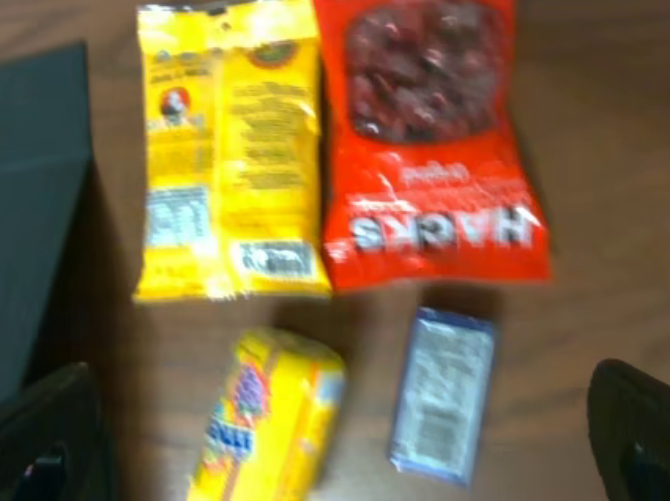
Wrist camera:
[request] how to center the jaws on the yellow packet near 230,54? left or right, up or down, how much
[reply] left: 6.0 centimetres / up: 3.4 centimetres
[request] Can you see if the red crinkly snack packet near 437,216 is left of the fingertips? True or false?
[reply] false
[request] In gripper-forward terms, how far away is the yellow packet near 230,54 from the tips?
[reply] about 22.6 centimetres
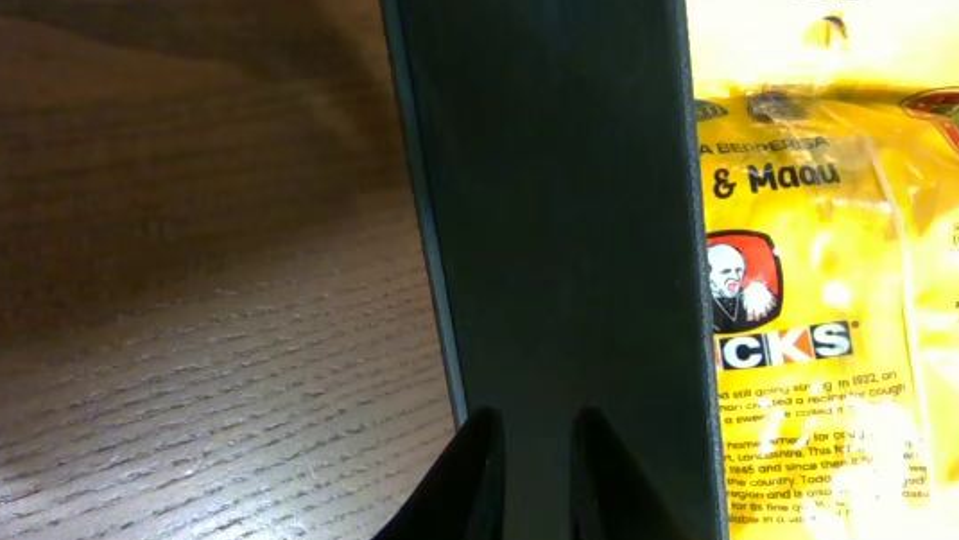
[request] how to center the jaws on the yellow packet? left or right, up or down, how much
[reply] right: 6.9 centimetres / up: 3.3 centimetres
[request] In gripper-forward terms, how far away is the yellow packet from the tips?
[reply] about 2.8 centimetres
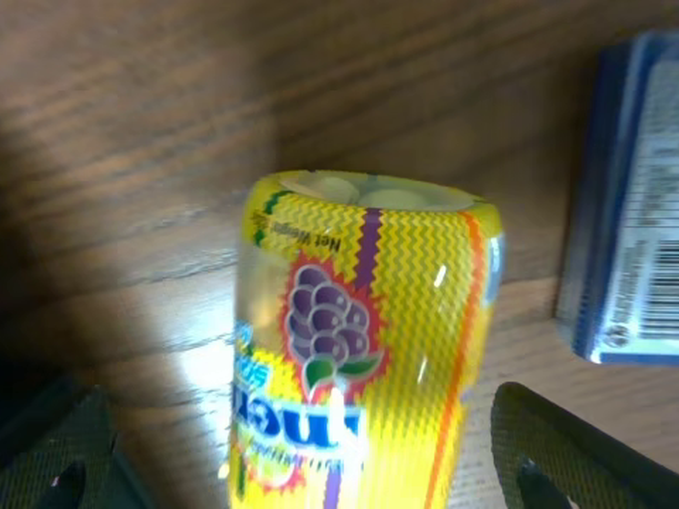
[request] how to center the jaws on the blue Oreo pack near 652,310? left or right, up or down, how much
[reply] right: 8.5 centimetres / up: 1.4 centimetres
[request] In gripper-forward terms, how far away is the blue Oreo pack from the tips?
[reply] about 2.1 centimetres
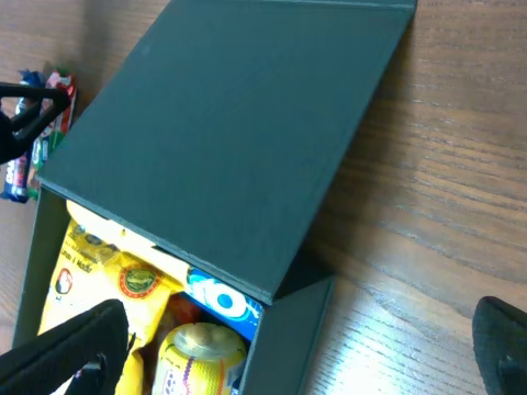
[request] how to center the jaws on the lid near 200,153? left or right, up or down, how much
[reply] left: 5.5 centimetres / up: 0.9 centimetres
[request] In gripper-forward terms, how far away is the lid near 200,153 from the tips?
[reply] about 12.4 centimetres
